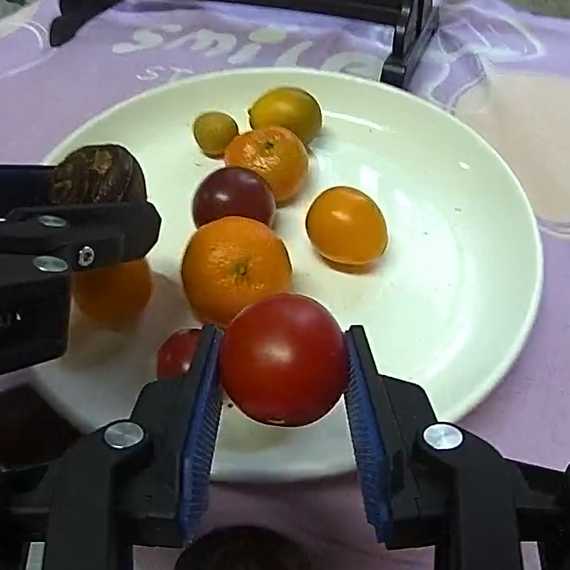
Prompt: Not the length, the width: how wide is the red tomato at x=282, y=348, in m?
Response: 0.028

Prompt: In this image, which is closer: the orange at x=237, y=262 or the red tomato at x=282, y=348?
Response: red tomato

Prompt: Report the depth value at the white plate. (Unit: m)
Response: 0.215

